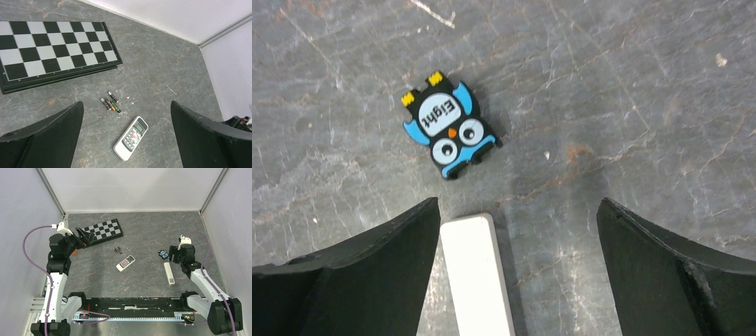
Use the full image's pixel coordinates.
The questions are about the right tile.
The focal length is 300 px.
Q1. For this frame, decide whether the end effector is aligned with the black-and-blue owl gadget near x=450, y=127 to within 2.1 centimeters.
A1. no

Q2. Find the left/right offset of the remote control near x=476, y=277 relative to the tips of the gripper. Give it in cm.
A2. left by 2.9

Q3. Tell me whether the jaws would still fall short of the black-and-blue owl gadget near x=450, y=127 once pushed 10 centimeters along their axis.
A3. no

